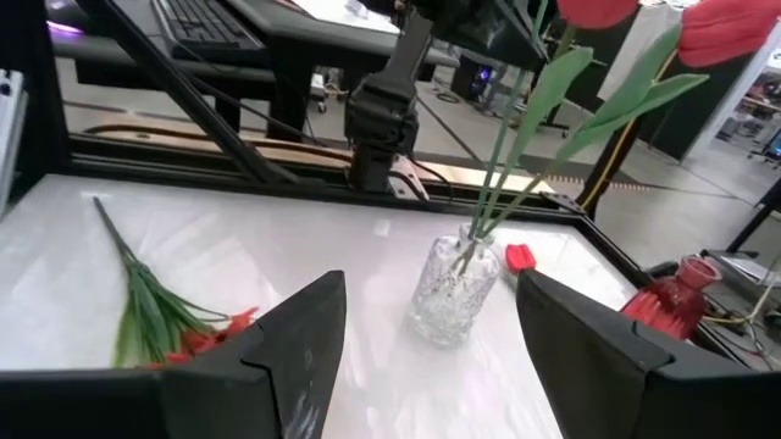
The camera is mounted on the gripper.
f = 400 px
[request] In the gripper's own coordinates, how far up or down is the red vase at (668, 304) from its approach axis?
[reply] down 169 mm
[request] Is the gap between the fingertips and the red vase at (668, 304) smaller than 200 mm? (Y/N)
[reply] N
